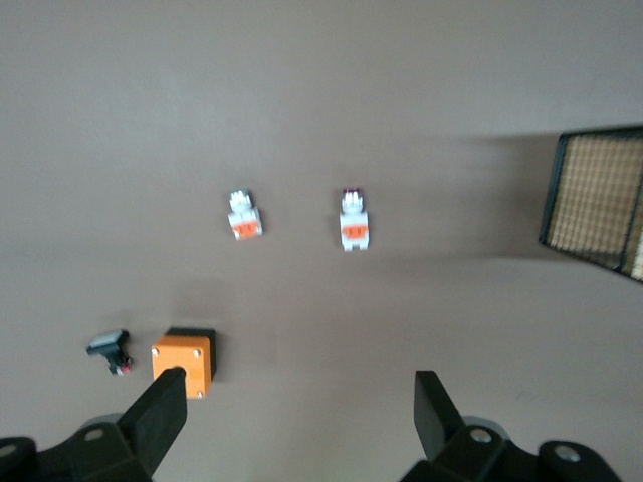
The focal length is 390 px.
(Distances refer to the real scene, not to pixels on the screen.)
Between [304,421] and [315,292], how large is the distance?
22.2 centimetres

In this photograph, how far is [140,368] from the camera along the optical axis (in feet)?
1.987

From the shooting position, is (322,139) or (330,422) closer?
(322,139)

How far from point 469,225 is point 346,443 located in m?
0.404

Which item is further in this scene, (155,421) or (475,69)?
(475,69)

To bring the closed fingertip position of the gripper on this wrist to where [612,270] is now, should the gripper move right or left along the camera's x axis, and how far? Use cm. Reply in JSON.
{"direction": "right", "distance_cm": 32.9}

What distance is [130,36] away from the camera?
496mm

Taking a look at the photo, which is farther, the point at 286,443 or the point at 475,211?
the point at 286,443

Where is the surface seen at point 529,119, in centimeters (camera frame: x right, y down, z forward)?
(27.8, -17.0, 52.4)

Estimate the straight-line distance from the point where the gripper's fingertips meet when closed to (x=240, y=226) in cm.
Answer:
38.8

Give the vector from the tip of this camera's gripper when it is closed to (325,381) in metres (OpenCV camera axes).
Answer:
(0.011, 0.152, 0.449)

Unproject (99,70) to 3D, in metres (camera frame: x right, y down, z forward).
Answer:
(-0.294, -0.229, 0.505)

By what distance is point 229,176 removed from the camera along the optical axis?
1.767 ft

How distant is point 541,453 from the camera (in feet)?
0.323

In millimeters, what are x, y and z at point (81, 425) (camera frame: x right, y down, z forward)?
(-395, 293, 628)

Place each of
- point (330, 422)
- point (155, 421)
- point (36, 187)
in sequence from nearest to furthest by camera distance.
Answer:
point (155, 421) → point (36, 187) → point (330, 422)

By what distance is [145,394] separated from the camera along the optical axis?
0.129 meters

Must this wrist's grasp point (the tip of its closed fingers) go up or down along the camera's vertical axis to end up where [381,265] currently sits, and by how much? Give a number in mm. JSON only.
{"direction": "up", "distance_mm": 33}

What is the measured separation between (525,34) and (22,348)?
2.795 ft

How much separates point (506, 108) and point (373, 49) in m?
0.196

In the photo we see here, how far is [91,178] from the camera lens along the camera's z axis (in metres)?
0.537

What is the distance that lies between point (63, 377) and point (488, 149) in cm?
72.6

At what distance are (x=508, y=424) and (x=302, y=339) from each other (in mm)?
368

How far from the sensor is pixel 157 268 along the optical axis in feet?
1.865

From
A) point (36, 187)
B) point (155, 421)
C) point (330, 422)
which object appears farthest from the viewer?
point (330, 422)

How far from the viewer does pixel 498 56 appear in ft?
1.659

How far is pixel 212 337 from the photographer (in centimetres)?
58.9
